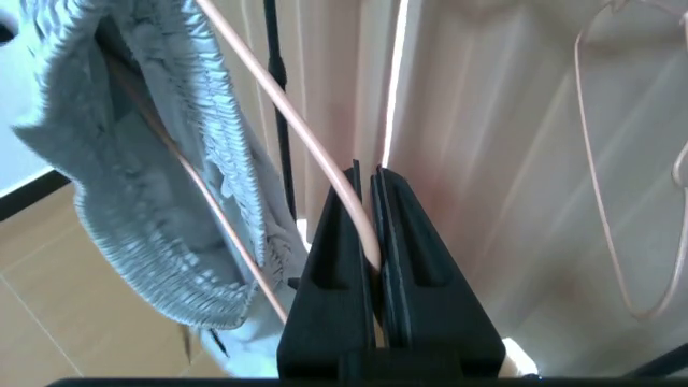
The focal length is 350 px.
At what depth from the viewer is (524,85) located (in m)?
0.566

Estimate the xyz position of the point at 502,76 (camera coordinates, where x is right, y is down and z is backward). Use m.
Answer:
(0.265, -0.192, -0.571)

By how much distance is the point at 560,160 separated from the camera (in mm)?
622

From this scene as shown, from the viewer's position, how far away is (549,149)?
620 mm

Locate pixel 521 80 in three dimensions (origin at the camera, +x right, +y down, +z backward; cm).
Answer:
(29.2, -18.4, -56.2)

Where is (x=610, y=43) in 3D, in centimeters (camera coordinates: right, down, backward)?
(36.9, -20.6, -47.3)

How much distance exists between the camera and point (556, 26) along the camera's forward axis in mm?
490

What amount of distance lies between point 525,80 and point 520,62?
30mm

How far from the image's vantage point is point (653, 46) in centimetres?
45.4

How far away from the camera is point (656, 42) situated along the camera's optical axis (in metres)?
0.450

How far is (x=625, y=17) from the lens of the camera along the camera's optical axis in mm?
447

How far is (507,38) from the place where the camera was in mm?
529

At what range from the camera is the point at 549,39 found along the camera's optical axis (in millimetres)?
503
